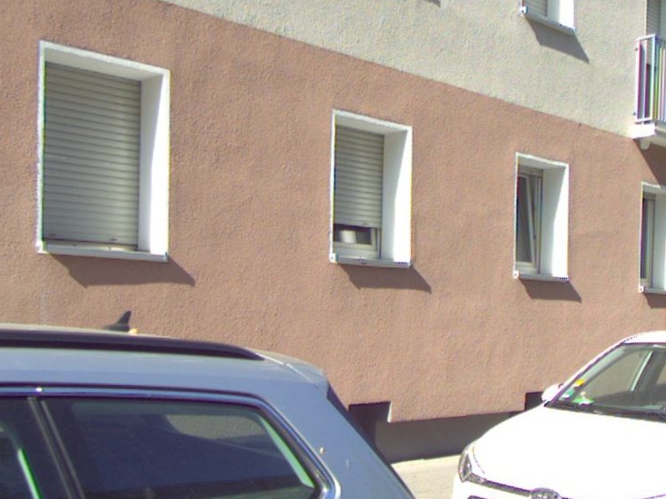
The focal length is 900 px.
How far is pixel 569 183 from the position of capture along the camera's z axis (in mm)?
10990

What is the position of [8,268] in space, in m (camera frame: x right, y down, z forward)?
(-2.21, 0.12, 6.08)

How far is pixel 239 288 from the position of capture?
292 inches

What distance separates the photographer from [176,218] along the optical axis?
7.03m

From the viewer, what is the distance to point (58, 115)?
675cm

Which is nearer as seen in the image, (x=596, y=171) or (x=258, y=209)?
(x=258, y=209)

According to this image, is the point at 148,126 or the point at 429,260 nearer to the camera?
the point at 148,126

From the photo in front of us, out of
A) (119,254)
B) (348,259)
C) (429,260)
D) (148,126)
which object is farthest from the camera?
(429,260)

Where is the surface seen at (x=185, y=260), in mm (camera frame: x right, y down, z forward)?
(-1164, 88, 7076)

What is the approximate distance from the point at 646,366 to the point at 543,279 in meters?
4.09

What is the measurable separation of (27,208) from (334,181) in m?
3.00

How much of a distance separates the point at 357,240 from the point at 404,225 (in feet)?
1.59

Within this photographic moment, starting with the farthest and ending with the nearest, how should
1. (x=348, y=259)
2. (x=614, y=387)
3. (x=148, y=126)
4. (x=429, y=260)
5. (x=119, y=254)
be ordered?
(x=429, y=260) > (x=348, y=259) > (x=148, y=126) > (x=119, y=254) > (x=614, y=387)

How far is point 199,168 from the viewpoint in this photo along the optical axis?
7.24 metres

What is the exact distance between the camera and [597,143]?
1138cm

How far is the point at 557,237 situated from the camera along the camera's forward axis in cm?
1103

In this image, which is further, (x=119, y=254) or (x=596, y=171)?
(x=596, y=171)

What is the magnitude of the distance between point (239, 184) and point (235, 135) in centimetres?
39

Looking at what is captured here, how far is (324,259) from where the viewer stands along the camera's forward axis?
8124 millimetres

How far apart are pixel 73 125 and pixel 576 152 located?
6399 millimetres

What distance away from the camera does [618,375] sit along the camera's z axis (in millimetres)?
5583

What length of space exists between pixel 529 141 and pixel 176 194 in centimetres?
483

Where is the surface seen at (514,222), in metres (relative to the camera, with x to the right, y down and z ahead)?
(1.98, -0.27, 10.10)
